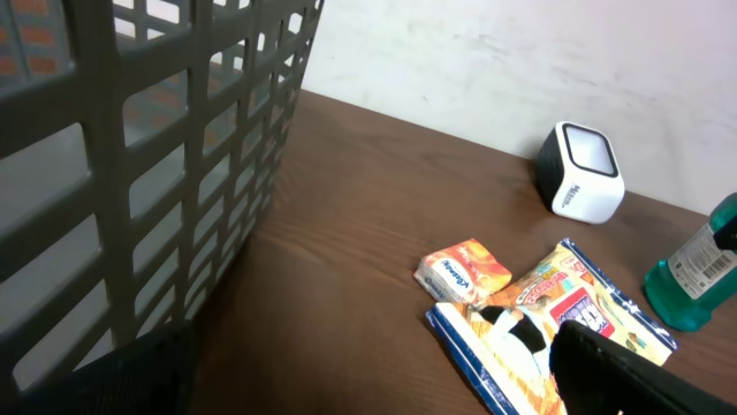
How far must the fingertips go to be at the bottle in millimetres? Answer in JSON. -> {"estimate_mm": 407}
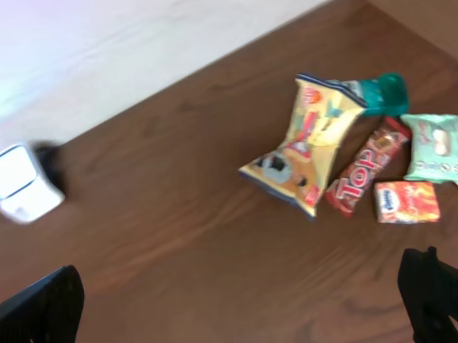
How far must the fingertips go to be at the green packet at (438, 157) in millimetres? Answer in JSON. -> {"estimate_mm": 448}
